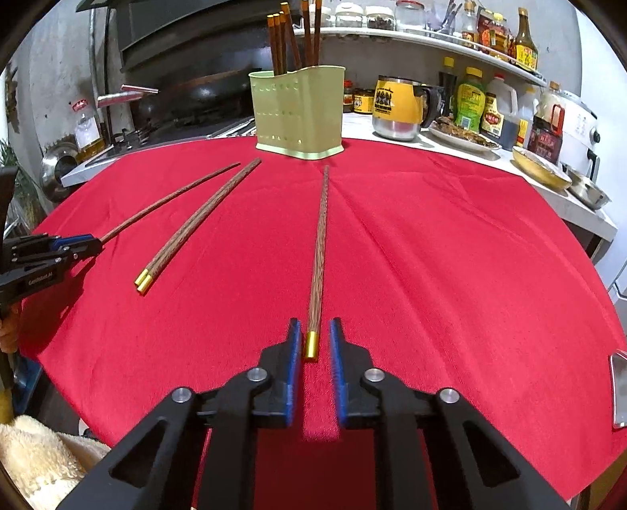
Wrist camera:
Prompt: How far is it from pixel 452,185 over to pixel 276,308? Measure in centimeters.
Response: Estimated: 27 centimeters.

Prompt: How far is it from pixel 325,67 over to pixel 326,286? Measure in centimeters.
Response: Estimated: 28 centimeters.

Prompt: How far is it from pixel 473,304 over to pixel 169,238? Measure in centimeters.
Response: Estimated: 26 centimeters.

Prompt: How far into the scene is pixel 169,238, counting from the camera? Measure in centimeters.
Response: I'd estimate 20 centimeters.

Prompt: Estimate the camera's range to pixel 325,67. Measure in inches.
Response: It's roughly 10 inches from the lens.

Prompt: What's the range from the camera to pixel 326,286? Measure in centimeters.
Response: About 16 centimeters from the camera.

